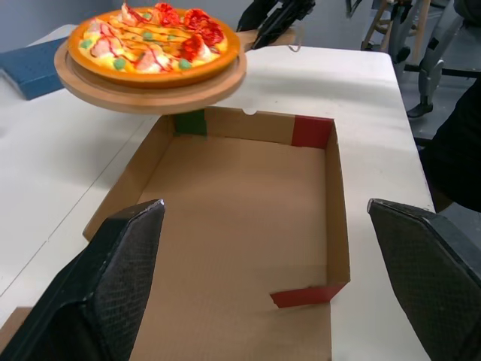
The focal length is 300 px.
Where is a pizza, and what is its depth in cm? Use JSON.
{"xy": [152, 40], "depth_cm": 27.3}
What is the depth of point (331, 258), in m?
0.26
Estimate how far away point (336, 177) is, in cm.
29.6
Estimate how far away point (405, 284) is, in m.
0.08
